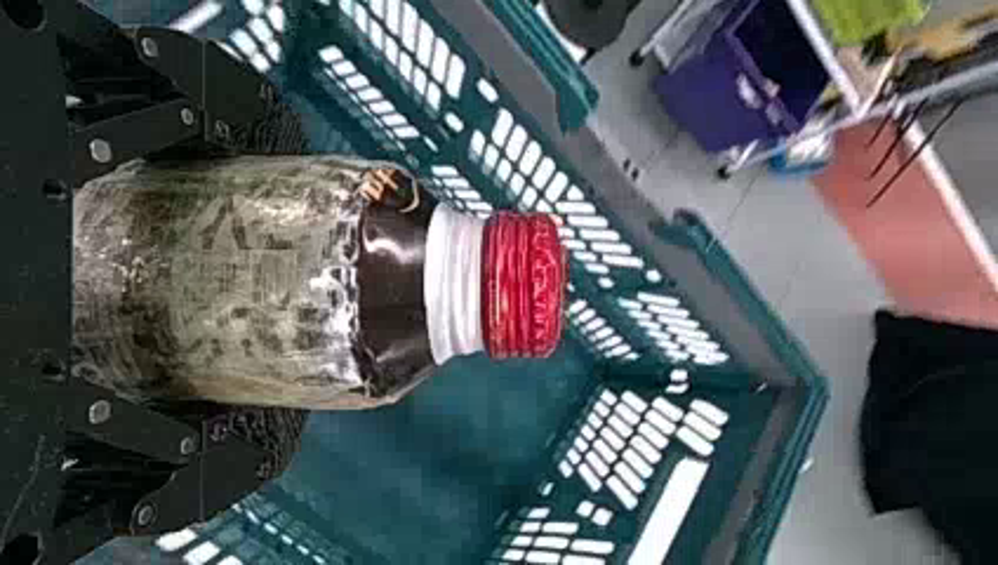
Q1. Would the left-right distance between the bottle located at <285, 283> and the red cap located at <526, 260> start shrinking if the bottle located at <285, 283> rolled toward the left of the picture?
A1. no

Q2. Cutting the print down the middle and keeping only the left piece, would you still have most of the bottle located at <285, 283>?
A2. yes

